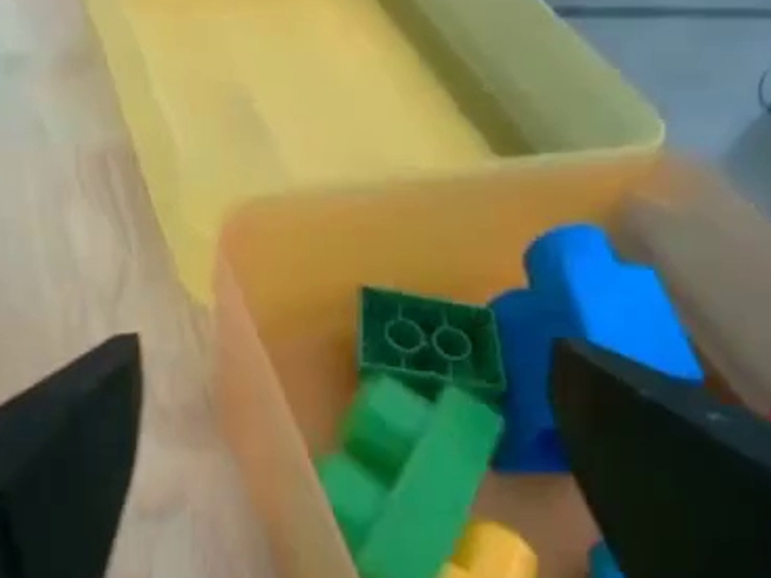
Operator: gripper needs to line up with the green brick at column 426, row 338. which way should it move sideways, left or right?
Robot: right
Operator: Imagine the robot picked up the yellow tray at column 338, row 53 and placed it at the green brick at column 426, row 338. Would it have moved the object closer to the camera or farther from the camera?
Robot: closer
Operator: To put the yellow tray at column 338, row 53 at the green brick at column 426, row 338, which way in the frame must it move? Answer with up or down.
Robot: down
